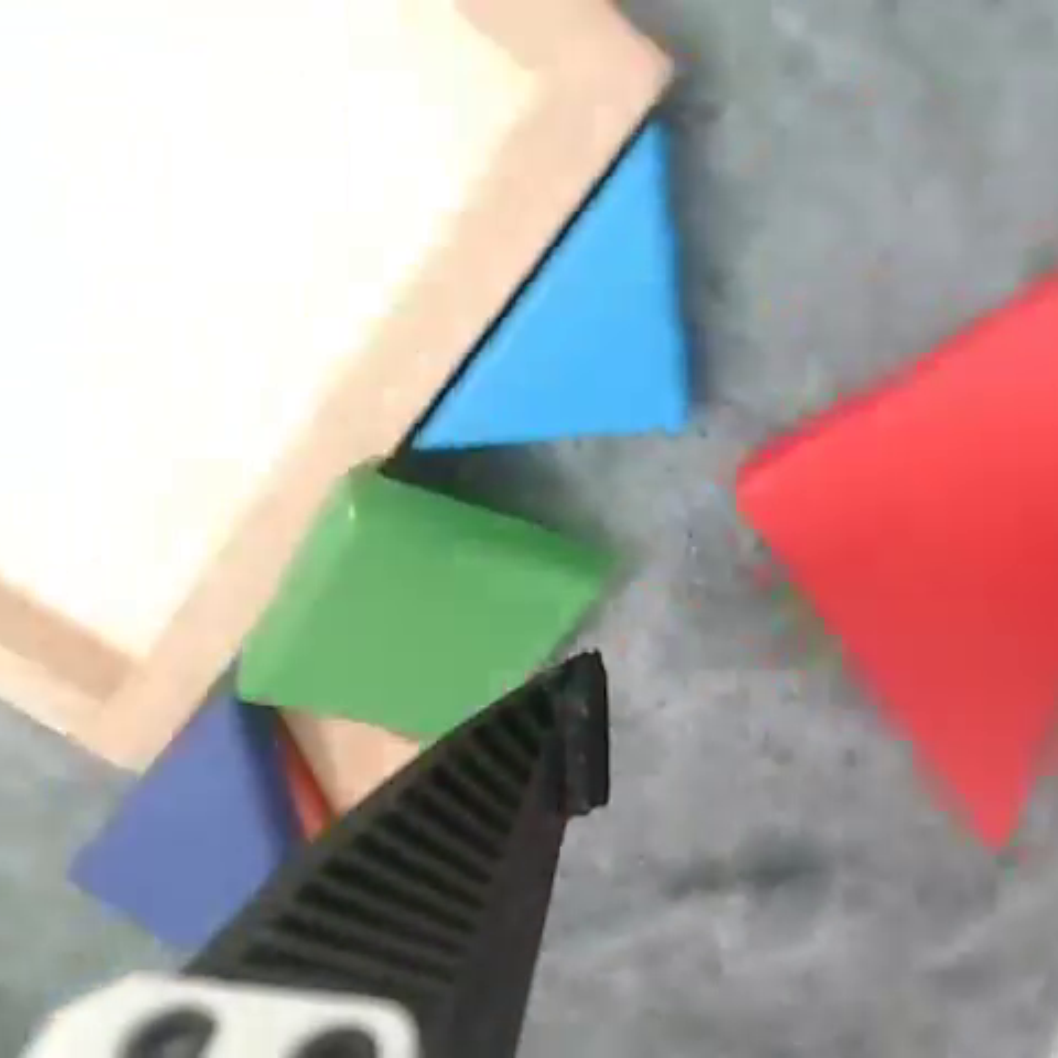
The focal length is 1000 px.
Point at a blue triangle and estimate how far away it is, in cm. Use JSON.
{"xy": [585, 353], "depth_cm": 11.8}
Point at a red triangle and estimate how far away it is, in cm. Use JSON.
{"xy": [957, 516], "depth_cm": 12.7}
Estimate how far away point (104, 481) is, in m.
0.132
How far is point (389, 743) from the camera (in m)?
0.150
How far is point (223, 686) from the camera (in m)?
0.141
